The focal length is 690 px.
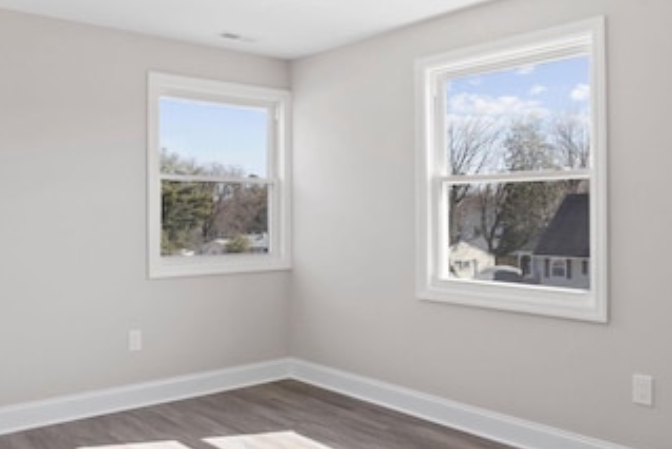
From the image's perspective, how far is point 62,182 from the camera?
417 cm

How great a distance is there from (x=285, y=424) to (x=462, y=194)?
5.72 ft

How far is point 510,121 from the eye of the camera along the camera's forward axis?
3956 mm

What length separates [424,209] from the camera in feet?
14.2

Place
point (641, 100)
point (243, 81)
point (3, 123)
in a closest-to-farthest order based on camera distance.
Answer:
point (641, 100) → point (3, 123) → point (243, 81)

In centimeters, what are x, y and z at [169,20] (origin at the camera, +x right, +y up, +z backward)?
(-102, 124, -422)

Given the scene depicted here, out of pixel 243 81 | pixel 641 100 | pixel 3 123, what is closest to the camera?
pixel 641 100

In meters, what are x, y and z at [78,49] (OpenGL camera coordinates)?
(-1.58, 1.07, -4.24)

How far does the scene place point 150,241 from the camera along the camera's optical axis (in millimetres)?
4559

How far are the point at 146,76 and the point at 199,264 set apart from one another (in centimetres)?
132

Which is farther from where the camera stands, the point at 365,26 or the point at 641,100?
the point at 365,26

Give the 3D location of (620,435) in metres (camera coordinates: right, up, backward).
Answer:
(1.36, -1.01, -3.35)

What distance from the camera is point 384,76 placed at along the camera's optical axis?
4605 millimetres

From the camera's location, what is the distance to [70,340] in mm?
4187

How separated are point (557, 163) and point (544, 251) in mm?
475

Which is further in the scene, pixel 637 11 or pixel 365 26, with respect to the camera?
pixel 365 26

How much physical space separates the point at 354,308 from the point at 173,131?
68.8 inches

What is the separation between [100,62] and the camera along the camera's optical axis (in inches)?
171

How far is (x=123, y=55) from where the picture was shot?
4450 millimetres

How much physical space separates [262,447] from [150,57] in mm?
2602

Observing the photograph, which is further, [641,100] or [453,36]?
[453,36]

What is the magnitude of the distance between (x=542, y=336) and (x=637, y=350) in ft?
1.65

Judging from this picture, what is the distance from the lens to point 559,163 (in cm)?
372
